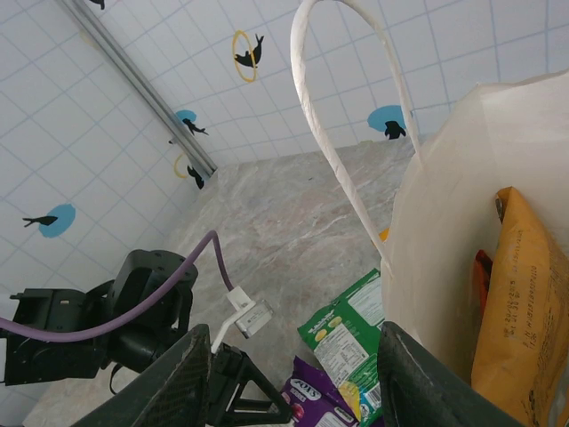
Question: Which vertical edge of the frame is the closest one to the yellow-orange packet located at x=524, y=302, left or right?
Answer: Right

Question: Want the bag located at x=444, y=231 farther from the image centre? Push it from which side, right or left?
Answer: Left

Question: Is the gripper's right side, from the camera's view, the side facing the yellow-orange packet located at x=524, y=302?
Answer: Yes

